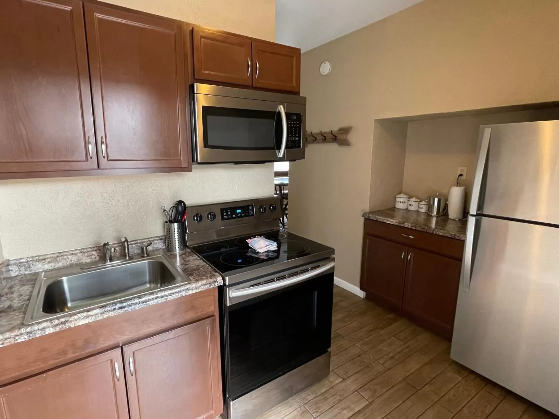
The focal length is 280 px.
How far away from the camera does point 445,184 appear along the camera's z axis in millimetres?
2802

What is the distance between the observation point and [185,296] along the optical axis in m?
1.30

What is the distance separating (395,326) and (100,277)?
239cm

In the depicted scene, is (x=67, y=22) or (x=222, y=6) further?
(x=222, y=6)

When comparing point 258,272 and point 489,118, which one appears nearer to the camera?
point 258,272

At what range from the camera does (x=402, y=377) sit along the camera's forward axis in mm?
2042

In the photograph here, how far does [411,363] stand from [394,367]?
6.0 inches

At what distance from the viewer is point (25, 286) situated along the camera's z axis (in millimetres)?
1244

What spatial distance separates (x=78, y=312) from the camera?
1.04 metres

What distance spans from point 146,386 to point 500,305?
2.06 meters

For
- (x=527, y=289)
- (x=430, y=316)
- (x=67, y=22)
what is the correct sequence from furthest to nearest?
1. (x=430, y=316)
2. (x=527, y=289)
3. (x=67, y=22)

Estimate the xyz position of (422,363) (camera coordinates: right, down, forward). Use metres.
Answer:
(1.03, 1.12, 2.18)

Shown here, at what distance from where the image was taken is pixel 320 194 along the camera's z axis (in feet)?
11.0

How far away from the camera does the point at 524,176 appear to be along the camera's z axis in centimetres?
166

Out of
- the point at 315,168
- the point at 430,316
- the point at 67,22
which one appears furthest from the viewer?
the point at 315,168

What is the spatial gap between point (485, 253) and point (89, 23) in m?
2.48

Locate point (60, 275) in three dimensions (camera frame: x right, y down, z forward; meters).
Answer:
(-1.15, 0.34, 1.37)

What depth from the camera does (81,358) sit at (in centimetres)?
108

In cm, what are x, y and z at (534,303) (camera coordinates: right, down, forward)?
(143, 53, 174)

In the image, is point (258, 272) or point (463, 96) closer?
point (258, 272)

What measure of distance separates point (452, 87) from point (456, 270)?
1.37 metres

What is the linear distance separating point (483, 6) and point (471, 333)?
7.17 ft

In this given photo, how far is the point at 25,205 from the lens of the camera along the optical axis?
138 cm
